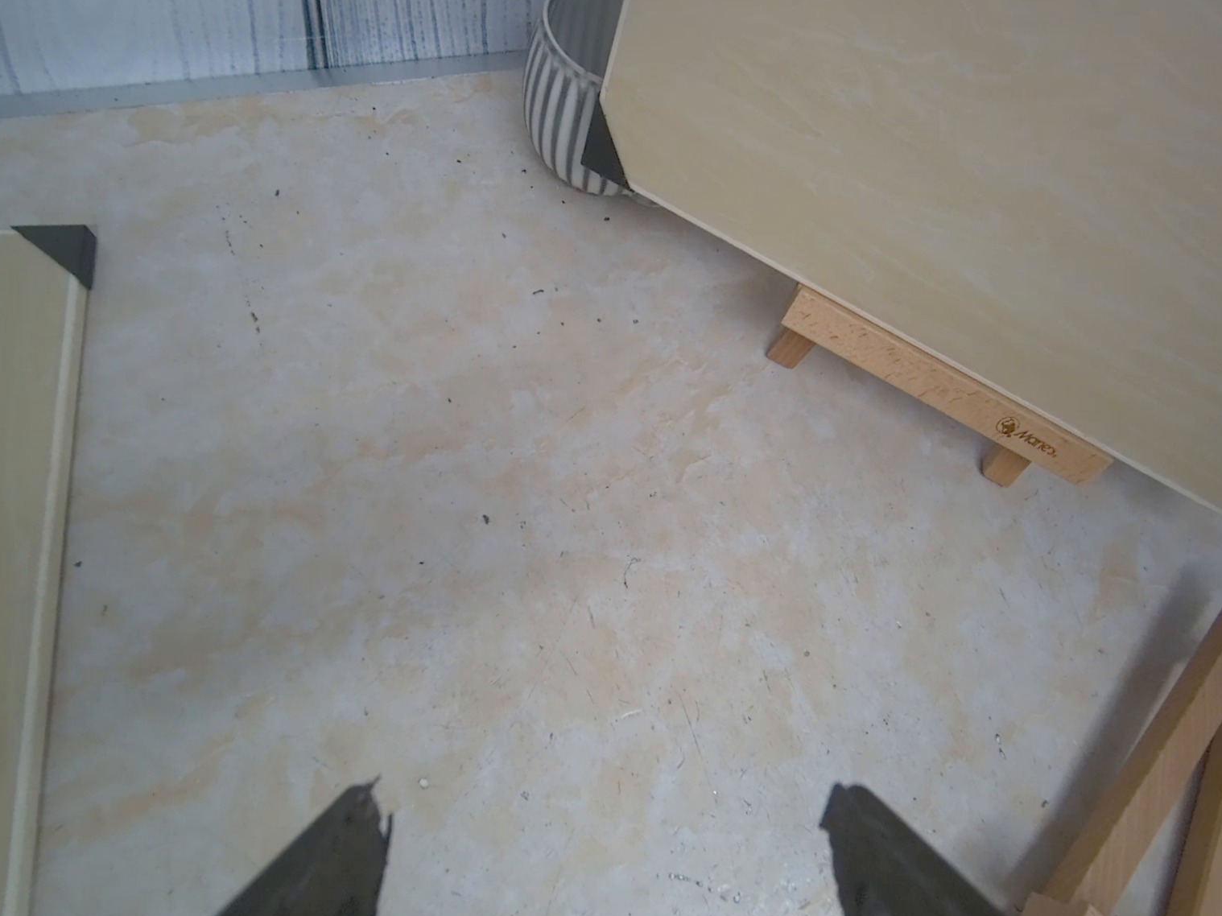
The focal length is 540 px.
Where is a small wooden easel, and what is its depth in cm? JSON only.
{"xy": [930, 386], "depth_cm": 28.5}
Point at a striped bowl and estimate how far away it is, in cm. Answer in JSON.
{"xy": [563, 111], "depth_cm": 29.4}
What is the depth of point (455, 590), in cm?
26.1
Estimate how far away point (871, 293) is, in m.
0.27
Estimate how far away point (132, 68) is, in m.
0.33
